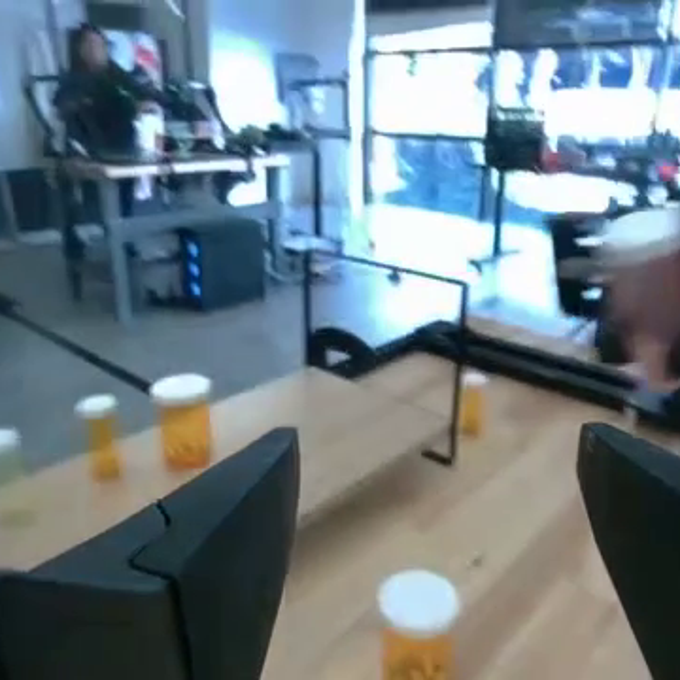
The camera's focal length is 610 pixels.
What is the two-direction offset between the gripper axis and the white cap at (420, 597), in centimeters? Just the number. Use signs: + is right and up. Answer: 1.0, -19.3
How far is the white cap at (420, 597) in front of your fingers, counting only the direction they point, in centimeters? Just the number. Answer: 17.6
